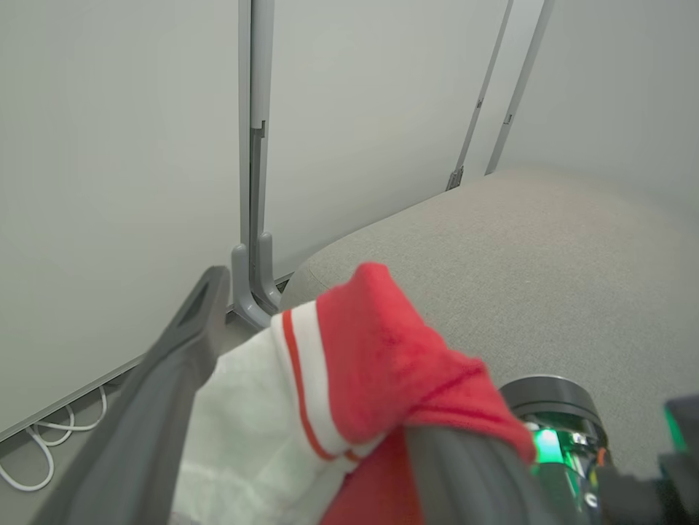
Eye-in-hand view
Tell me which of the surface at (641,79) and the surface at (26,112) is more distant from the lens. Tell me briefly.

Looks like the surface at (641,79).

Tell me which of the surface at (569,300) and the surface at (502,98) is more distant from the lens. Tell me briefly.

Looks like the surface at (502,98).

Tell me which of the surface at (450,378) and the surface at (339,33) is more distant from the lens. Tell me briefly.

Looks like the surface at (339,33).

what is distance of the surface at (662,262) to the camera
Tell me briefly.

Somewhere near 0.703 metres.

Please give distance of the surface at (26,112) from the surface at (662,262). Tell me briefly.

1.040 metres

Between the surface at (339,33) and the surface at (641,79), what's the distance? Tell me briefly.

I'd say 0.976 metres.

